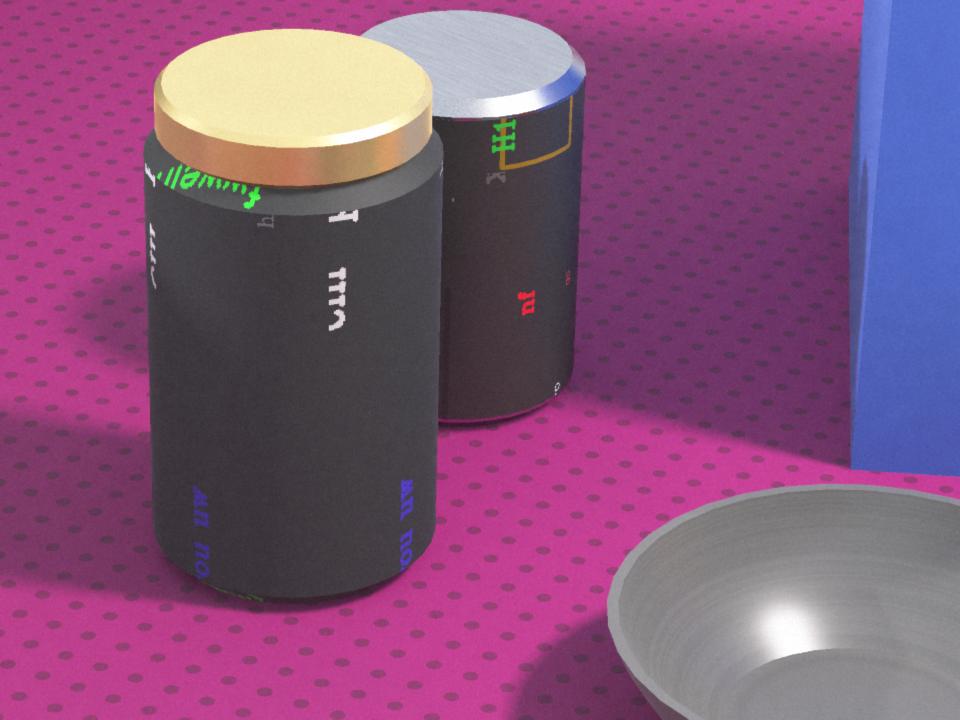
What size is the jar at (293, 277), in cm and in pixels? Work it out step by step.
Actual size ≈ 15.9 cm
Edge pixels: (293, 29), (293, 603)
Apparent size = 603 − 29 = 574 px
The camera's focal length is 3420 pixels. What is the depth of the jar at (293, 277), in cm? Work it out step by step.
Distance from the camera = focal length × actual size ÷ apparent size = 3420 × 15.9 ÷ 574 = 94.7 cm
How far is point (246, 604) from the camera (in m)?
0.957
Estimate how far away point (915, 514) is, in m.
0.944
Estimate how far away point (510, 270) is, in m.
1.020
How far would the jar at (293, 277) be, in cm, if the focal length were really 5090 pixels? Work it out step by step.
Distance from the camera = focal length × actual size ÷ apparent size = 5090 × 15.9 ÷ 574 = 141.0 cm
